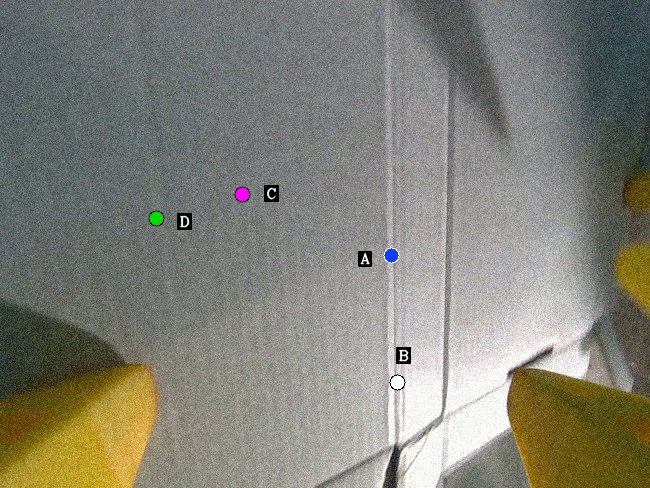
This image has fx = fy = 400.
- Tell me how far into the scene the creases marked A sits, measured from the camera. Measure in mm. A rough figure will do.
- around 135 millimeters
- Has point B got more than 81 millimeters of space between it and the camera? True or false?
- true
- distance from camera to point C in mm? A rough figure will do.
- around 103 millimeters
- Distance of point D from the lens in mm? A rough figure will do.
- around 93 millimeters
